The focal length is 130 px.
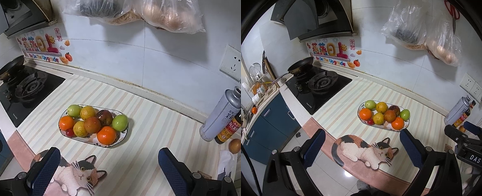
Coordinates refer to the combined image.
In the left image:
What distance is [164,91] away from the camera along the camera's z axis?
509mm

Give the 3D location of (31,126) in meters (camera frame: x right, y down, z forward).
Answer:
(-0.421, 0.123, 0.486)

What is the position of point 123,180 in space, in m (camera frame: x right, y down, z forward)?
(0.014, 0.255, 0.336)

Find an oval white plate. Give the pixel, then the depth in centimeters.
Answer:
(122,138), 41.6 centimeters

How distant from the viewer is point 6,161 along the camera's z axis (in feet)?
3.066

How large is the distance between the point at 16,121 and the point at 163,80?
745mm

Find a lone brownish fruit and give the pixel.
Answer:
[235, 145]

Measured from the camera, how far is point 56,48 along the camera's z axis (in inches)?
26.37

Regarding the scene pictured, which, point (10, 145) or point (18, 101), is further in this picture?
point (18, 101)

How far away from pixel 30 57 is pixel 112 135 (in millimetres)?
1103

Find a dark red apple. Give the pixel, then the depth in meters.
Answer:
(105, 116), 0.432 meters

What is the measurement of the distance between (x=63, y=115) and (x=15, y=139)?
0.294 metres

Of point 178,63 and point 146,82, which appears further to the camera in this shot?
point 146,82

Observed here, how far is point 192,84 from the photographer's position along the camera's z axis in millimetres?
409

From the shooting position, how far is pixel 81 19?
0.446 m

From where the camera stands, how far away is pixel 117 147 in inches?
16.49

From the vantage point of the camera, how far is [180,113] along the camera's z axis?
19.96 inches

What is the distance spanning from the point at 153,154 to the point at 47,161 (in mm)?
386

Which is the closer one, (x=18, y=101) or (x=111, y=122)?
(x=111, y=122)

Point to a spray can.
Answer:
[221,113]

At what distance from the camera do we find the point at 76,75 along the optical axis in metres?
0.724
